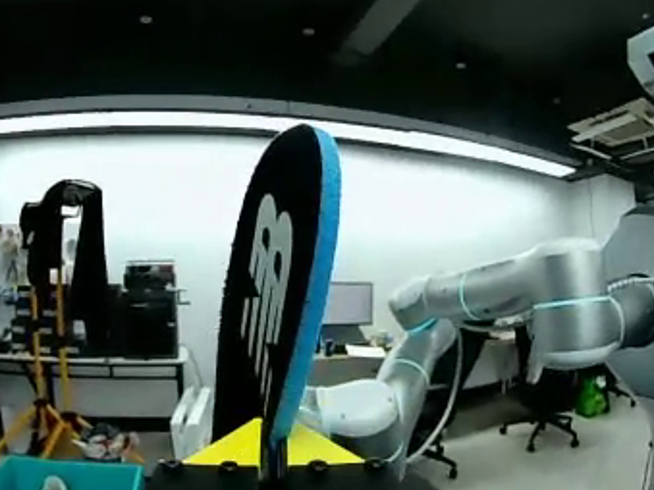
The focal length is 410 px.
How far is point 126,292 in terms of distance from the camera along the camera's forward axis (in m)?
2.548

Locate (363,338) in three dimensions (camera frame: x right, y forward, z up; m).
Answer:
(0.298, 3.166, -0.735)

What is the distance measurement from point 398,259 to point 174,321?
198.6 centimetres

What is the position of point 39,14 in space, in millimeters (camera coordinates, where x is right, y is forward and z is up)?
(-2176, 2232, 1879)

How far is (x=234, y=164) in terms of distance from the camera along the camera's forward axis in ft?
10.768

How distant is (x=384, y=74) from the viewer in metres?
3.349

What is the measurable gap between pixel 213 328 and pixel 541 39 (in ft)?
12.070

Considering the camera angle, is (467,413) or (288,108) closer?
(288,108)

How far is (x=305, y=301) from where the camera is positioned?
100 millimetres

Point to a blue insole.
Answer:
(280,276)

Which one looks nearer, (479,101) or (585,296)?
(585,296)

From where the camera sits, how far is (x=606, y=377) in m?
3.024

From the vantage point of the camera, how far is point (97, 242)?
2.084 meters

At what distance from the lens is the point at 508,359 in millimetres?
3895

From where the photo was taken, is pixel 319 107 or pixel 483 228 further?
pixel 483 228

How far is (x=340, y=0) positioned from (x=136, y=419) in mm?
3623

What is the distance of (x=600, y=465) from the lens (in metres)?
1.951

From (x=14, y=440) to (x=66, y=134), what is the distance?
99.80 inches
